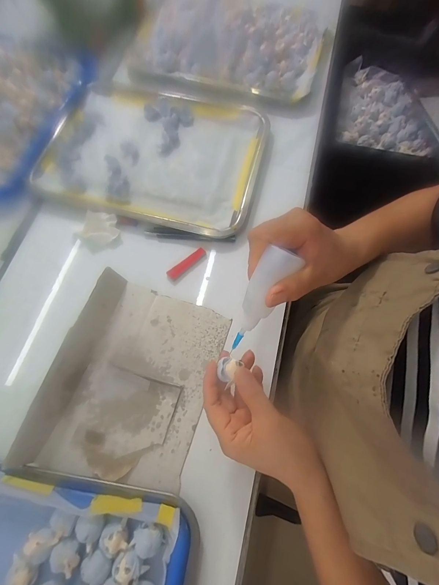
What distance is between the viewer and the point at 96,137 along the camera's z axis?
1.536 feet

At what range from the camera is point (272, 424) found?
0.24m

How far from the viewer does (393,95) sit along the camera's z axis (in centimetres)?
60.6

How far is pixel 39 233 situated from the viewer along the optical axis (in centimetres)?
41.0

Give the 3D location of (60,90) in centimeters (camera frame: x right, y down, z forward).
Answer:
(-27.8, -35.3, 47.9)

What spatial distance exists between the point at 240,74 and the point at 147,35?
213 millimetres

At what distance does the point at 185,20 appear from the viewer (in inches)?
20.94

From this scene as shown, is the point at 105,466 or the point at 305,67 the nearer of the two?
the point at 105,466

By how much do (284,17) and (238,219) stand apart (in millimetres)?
486

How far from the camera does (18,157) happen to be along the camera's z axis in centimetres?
43.5

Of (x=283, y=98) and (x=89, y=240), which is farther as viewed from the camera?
(x=283, y=98)

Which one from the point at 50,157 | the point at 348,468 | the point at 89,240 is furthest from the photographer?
the point at 50,157

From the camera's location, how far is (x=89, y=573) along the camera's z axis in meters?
0.26

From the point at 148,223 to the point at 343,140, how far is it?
1.399 ft

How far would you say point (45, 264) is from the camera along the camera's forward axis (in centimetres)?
39.8

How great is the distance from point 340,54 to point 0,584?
3.292 feet

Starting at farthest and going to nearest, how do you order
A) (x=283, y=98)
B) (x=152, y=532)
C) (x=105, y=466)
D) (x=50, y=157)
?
(x=283, y=98) > (x=50, y=157) > (x=105, y=466) > (x=152, y=532)

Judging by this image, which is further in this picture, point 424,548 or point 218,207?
point 218,207

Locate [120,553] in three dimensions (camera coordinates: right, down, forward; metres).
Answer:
(-0.097, 0.257, 0.269)

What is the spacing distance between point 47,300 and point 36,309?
18mm

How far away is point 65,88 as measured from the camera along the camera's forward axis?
48.6cm

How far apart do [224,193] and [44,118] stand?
0.33 meters

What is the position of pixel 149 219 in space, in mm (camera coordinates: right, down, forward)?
(-104, -108, 408)
